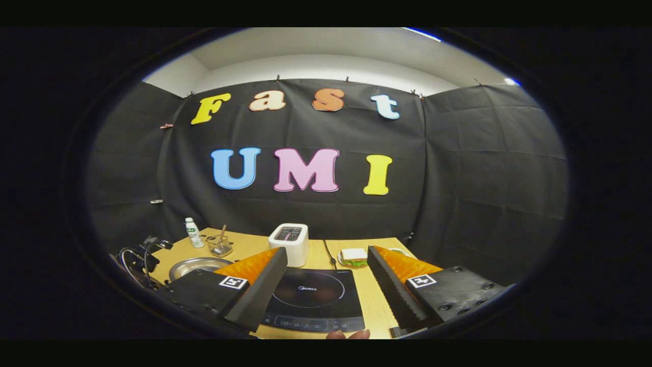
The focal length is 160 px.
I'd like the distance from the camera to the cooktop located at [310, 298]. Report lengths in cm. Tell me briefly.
Along the camera's viewing axis, the cooktop located at [310, 298] is 31.9cm out.
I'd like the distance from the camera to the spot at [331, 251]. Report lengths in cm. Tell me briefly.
Along the camera's viewing axis, the spot at [331, 251] is 67.8cm out.
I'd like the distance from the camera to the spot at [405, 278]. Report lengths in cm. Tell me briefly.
Along the camera's viewing axis, the spot at [405, 278] is 7.5cm out.
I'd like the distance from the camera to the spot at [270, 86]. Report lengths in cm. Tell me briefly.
Along the camera's viewing axis, the spot at [270, 86] is 72.9cm out.
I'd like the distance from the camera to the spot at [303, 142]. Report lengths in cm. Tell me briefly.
Along the camera's viewing axis, the spot at [303, 142] is 82.8cm out.
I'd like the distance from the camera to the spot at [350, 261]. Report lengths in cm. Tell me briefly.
Along the camera's viewing axis, the spot at [350, 261] is 51.7cm out.
